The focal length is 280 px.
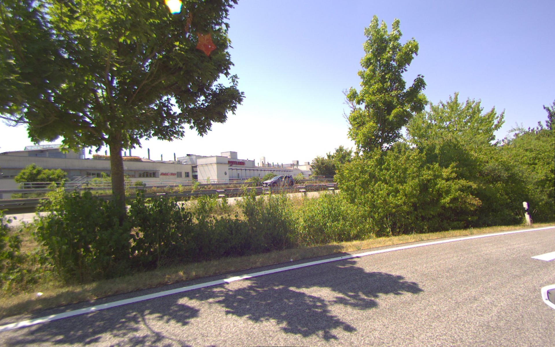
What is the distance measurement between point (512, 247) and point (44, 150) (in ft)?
281

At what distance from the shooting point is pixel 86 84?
4.43 m

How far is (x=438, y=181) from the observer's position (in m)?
10.0

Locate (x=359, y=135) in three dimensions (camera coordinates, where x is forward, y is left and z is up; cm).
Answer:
(1151, -322, 156)

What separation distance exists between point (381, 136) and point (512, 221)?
592 centimetres

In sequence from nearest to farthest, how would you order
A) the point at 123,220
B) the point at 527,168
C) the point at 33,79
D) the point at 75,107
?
the point at 33,79 → the point at 75,107 → the point at 123,220 → the point at 527,168

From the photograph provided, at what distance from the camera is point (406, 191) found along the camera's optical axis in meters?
9.55

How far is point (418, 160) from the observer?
10535 mm

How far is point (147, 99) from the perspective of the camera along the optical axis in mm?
5439

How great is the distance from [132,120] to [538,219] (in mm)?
15497

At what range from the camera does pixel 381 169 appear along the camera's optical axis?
10.3 meters

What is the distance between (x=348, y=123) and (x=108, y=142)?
979 cm

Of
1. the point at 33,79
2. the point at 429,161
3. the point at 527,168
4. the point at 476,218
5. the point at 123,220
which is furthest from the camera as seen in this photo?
the point at 527,168

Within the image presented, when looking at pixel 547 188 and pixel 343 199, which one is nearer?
pixel 343 199

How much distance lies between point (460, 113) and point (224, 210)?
53.6 feet

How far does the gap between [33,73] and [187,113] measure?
280 centimetres

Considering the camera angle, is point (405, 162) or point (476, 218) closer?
point (405, 162)

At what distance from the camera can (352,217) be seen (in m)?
8.88

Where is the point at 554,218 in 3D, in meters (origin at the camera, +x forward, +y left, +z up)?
(12.39, -11.98, -1.80)

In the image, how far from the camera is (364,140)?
1196 cm

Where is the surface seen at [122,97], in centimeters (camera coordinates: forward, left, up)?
(528, 292, 140)

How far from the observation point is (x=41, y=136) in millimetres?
4686
